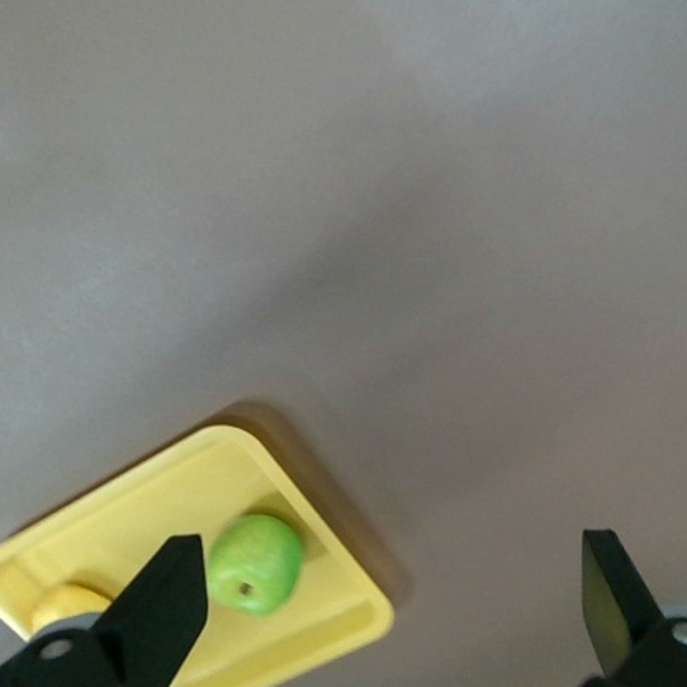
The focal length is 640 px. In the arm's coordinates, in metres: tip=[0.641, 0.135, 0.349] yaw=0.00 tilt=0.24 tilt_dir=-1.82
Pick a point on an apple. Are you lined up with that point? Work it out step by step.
Apple: at (255, 565)
Spot straight below the gripper: (444, 231)
Gap right in the picture ≈ -0.157 m
Gap up in the picture ≈ -0.266 m
Picture right, in the arm's axes = (cos(yaw), sin(yaw)) = (cos(0.00), sin(0.00)) = (1.000, 0.000)
Picture up, in the arm's axes = (-sin(yaw), cos(yaw)) = (0.000, 1.000)
Move = gap right · picture right + gap up · picture up = -0.157 · (1.000, 0.000) + (-0.266) · (0.000, 1.000) = (-0.157, -0.266) m
Goal = tip + move = (0.641, 0.135) + (-0.157, -0.266) = (0.484, -0.131) m
Length of the move = √((-0.157)² + (-0.266)²) = 0.309 m
Lined up (within 0.02 m)? 0.309 ≥ 0.02, so no
